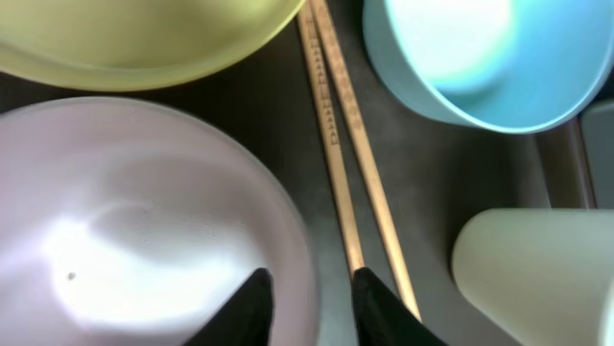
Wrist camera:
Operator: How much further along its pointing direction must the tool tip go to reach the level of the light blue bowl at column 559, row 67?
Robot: 3.5 in
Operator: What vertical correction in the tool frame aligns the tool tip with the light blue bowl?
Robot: up: 2.1 in
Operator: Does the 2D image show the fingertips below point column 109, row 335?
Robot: no
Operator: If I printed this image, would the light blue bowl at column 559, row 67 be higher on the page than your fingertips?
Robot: yes
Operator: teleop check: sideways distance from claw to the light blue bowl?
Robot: right: 4.9 in
